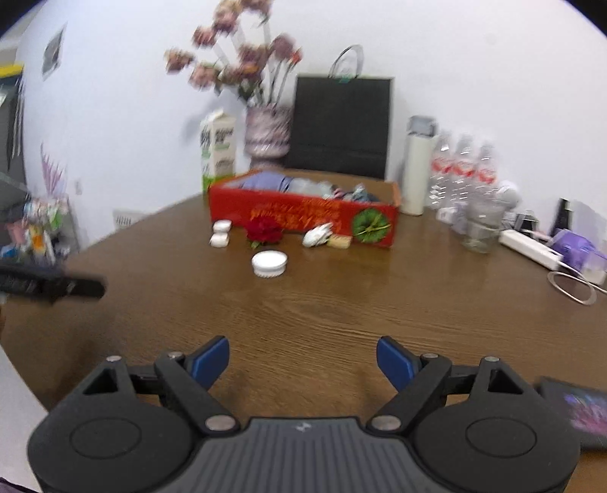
Input: So which is further, the surface at column 428, row 376 or the surface at column 370, row 296?
Output: The surface at column 370, row 296
Input: Depth estimate for the surface at column 279, row 84, please. In centimeters, please.
Output: 60.9 cm
Input: distance from camera to the surface at column 117, row 167 in centimeters?
Output: 103.7 cm
Input: distance camera the surface at column 422, row 237
In centimeters, please.
Output: 49.1 cm
Input: Check whether the surface at column 437, row 342 lies at a greater depth than the surface at column 478, row 288.
Output: No
Input: Based on this photo, what's the distance between the surface at column 478, row 288 and the surface at column 370, row 296 in centimeters?
Output: 16.9 cm
